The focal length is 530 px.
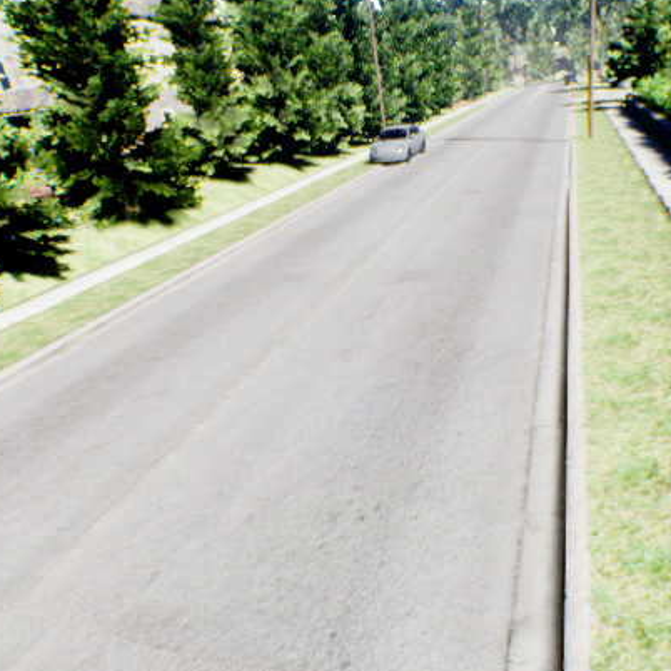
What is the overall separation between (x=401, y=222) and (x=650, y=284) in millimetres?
7803

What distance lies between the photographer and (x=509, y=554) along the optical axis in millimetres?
4308

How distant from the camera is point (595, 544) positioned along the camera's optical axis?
4090 millimetres

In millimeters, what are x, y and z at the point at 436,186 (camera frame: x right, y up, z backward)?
(3773, 5531, -19149)

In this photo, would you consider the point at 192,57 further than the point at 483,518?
Yes

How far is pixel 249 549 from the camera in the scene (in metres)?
4.89

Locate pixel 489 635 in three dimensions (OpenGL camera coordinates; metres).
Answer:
(1.09, -2.08, -3.76)

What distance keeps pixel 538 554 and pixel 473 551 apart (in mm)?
514

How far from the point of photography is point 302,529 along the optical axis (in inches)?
196

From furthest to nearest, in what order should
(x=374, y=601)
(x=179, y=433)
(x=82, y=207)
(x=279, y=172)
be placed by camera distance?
(x=279, y=172), (x=82, y=207), (x=179, y=433), (x=374, y=601)

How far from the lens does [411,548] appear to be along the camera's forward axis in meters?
4.56

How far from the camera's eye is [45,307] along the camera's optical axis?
1244cm

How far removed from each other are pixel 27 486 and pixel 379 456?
4000 mm

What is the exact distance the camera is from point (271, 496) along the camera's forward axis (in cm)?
547

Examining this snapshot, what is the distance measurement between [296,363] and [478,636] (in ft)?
16.0

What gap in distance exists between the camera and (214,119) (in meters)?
21.2

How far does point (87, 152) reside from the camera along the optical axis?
1711 centimetres

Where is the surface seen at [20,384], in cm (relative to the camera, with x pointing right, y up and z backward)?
(-500, -76, -908)

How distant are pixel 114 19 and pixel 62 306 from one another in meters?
8.87

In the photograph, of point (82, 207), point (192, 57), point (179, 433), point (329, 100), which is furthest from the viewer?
point (329, 100)

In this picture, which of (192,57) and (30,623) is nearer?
(30,623)

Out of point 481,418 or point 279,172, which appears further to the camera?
point 279,172

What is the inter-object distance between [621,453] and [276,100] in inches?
992
